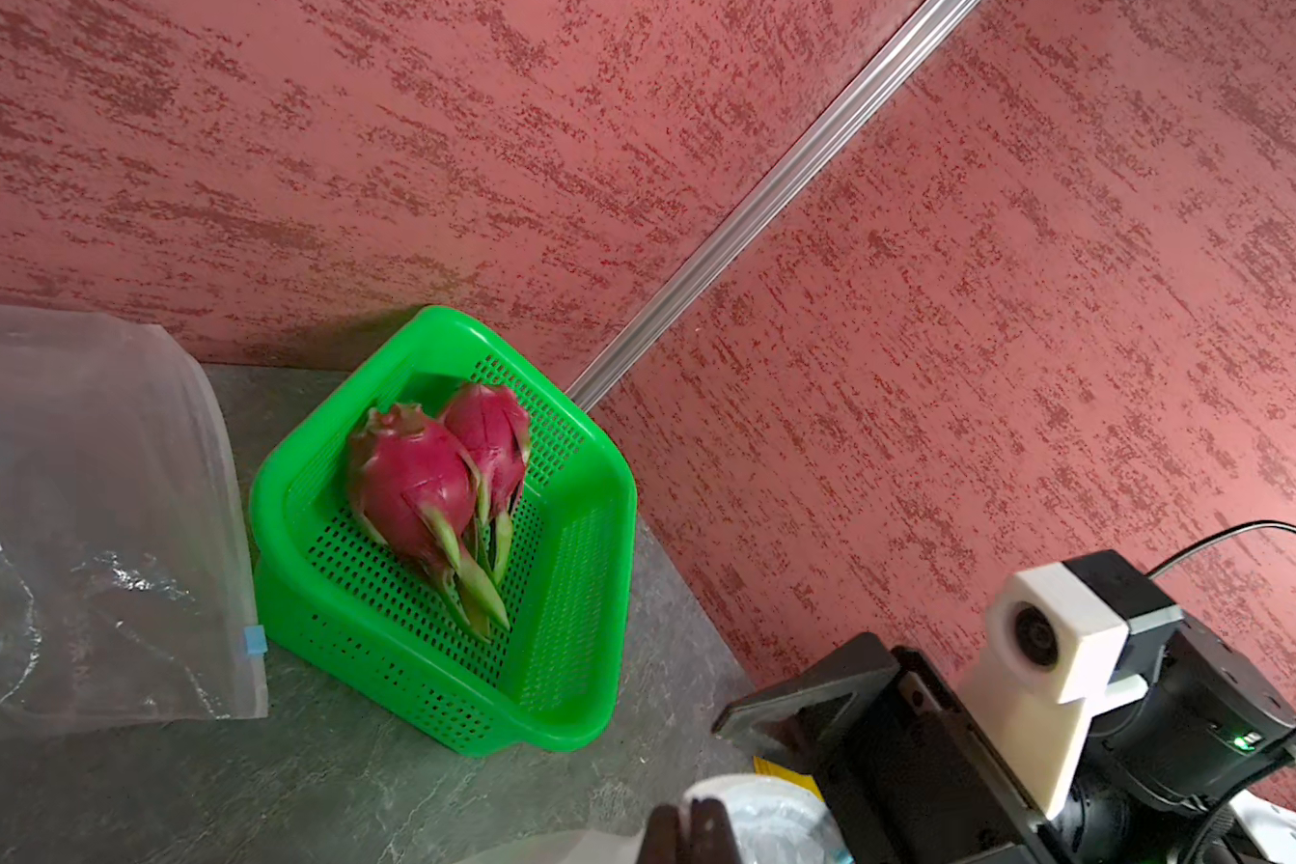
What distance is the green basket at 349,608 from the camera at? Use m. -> 0.352 m
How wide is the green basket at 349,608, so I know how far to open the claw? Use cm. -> 26.9 cm
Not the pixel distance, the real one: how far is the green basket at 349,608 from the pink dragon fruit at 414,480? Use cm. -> 13.7 cm
